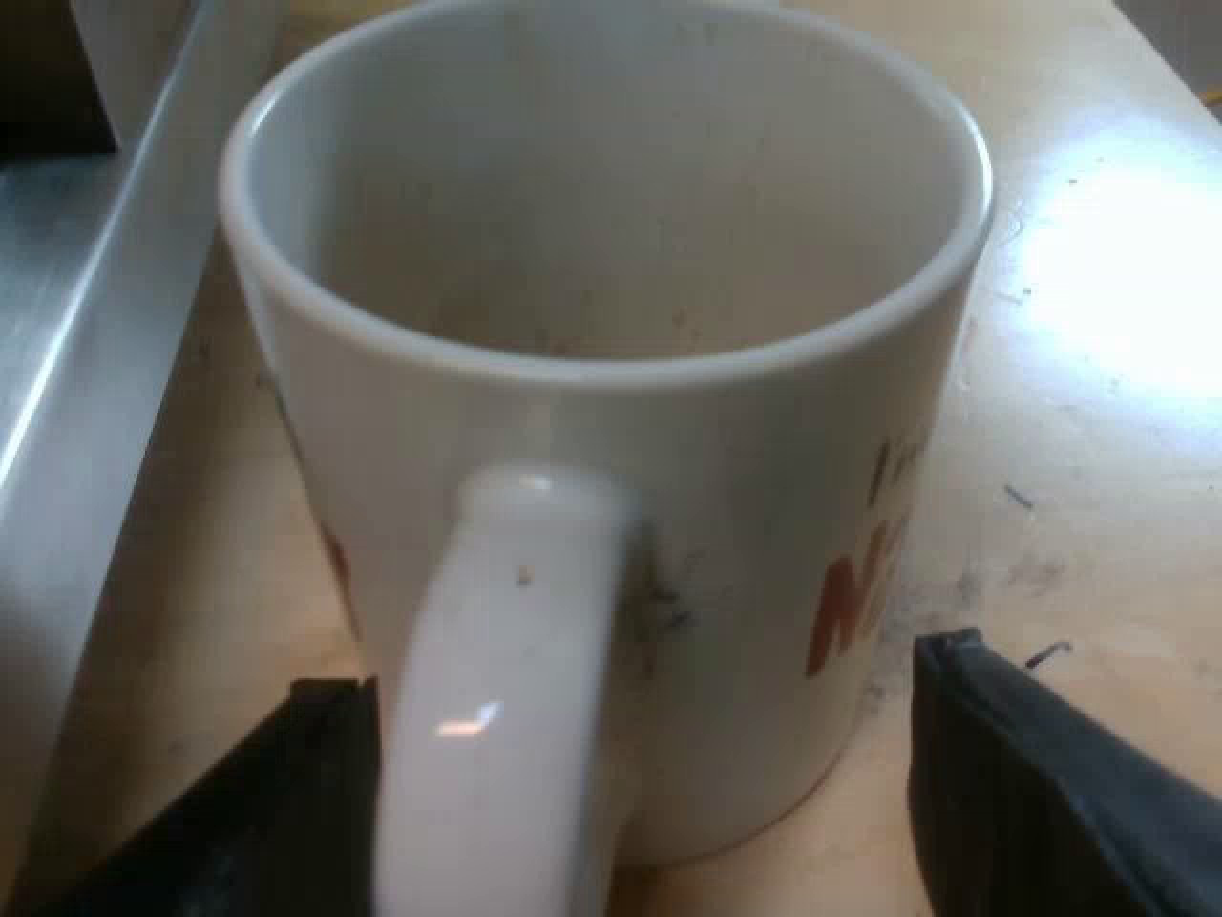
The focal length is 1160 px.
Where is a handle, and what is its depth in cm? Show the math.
Pixel: (506, 707)
Edges: (398, 685), (601, 703)
Apparent size = sqrt((601 - 398)**2 + (703 - 685)**2) = 204 px
Physical size ~ 1.7 cm
Distance = focal length * physical size / apparent size = 1160 * 1.7 / 204 = 9.7 cm
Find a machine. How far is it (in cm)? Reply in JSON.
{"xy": [96, 383], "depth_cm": 17.9}
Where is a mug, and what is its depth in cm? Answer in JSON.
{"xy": [764, 497], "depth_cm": 11.5}
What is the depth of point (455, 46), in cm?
15.4
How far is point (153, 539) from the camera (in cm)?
21.4
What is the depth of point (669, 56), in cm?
16.0
